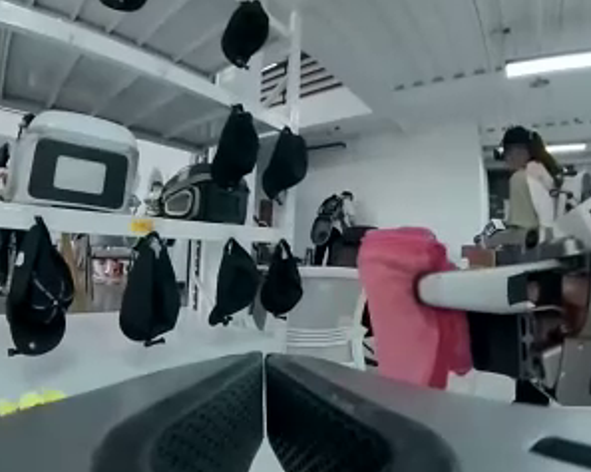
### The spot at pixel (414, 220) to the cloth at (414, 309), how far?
They're about 4541mm apart.

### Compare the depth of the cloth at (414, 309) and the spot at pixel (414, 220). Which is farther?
I think the spot at pixel (414, 220).

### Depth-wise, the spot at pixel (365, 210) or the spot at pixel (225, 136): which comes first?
The nearer one is the spot at pixel (225, 136).

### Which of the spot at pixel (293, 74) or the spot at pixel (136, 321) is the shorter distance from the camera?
The spot at pixel (136, 321) is closer.

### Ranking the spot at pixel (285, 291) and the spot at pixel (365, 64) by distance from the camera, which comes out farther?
The spot at pixel (365, 64) is the more distant one.

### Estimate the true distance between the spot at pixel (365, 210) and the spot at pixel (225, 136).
The distance is about 4174mm.

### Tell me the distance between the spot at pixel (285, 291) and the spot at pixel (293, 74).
About 876mm.

